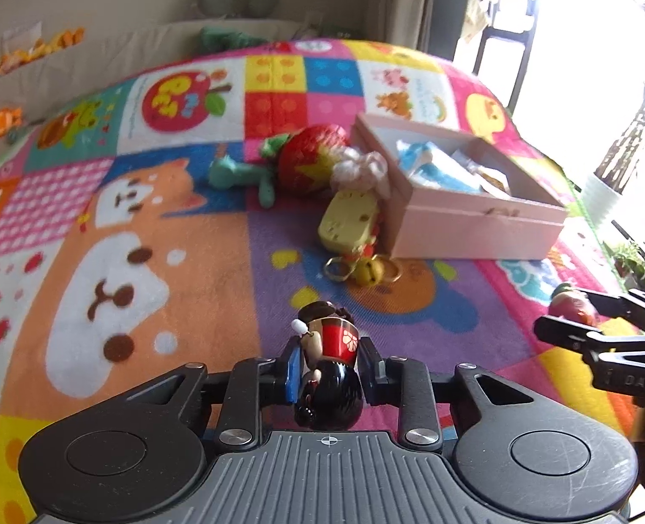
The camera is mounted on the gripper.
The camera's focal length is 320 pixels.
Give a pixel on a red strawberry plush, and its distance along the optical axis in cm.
column 315, row 158, 28cm

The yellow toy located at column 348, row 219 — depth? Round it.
25cm

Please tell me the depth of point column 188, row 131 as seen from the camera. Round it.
41cm

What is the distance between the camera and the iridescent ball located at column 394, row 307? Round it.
I can't find the iridescent ball in this picture.

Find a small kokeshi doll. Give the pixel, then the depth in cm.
column 332, row 370, 11cm

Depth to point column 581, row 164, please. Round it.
172cm

